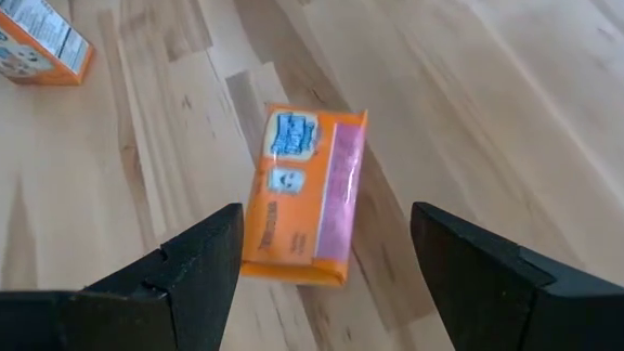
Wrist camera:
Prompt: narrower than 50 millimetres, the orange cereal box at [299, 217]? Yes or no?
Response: yes

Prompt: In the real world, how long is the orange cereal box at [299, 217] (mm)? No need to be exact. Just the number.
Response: 67

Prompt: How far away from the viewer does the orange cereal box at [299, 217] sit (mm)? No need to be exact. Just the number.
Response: 128

